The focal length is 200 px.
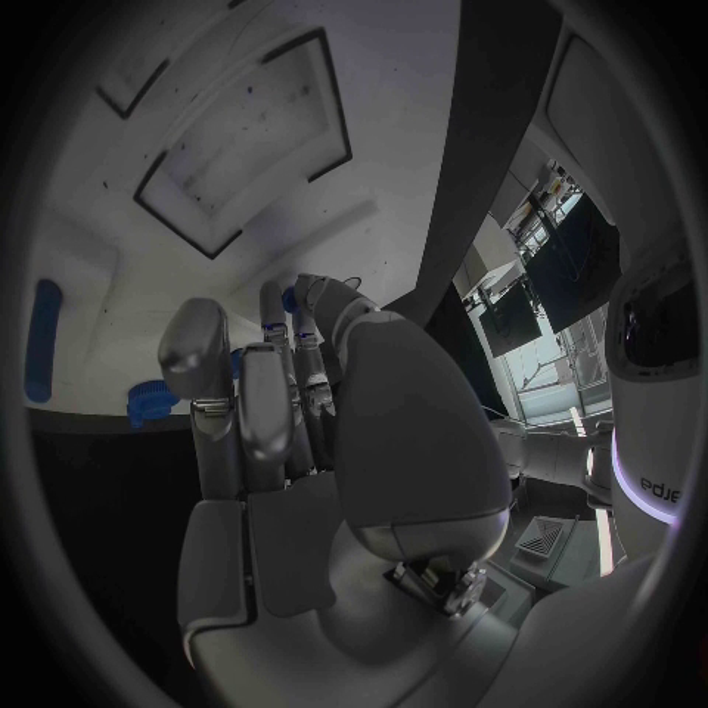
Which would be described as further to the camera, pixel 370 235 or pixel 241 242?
pixel 370 235

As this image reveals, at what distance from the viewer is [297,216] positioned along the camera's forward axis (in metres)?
0.090

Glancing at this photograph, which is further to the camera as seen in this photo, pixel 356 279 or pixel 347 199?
pixel 356 279

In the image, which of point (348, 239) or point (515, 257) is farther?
point (515, 257)

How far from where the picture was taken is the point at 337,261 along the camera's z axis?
0.134 metres

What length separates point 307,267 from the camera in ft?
0.409

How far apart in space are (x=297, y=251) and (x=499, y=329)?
5.816 ft

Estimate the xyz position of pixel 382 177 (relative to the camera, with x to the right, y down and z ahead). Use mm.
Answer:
(18, -75, 90)

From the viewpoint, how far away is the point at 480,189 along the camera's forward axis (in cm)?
12.9

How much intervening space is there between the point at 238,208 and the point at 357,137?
55mm

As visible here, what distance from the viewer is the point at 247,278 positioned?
4.28 inches

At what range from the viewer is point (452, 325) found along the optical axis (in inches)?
55.06

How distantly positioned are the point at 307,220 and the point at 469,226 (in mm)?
183

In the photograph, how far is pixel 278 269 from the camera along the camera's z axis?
115 millimetres

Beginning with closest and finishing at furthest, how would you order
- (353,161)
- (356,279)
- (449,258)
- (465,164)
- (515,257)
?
(353,161)
(465,164)
(356,279)
(449,258)
(515,257)

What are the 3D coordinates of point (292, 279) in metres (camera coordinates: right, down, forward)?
(-0.038, -0.040, 0.129)

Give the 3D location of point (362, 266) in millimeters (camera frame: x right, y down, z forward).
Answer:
(10, -56, 154)

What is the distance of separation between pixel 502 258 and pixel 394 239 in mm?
1604

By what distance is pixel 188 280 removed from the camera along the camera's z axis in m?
0.085

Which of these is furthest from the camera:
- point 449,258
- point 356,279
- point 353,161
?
point 449,258

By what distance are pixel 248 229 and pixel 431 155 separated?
4.11 inches

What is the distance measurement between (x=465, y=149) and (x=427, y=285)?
7.33 inches

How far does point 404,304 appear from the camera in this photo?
0.966 feet
